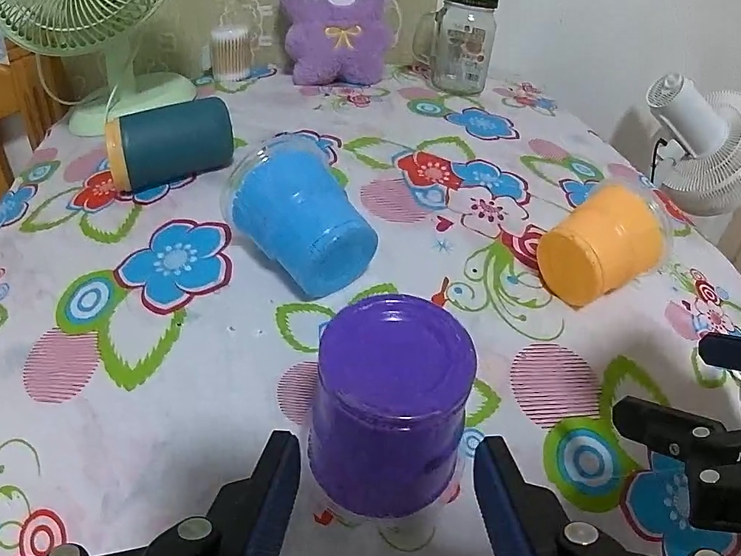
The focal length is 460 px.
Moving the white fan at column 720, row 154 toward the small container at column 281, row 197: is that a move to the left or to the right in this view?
left
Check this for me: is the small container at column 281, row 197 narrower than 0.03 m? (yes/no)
no
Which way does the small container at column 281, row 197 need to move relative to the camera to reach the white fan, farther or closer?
farther
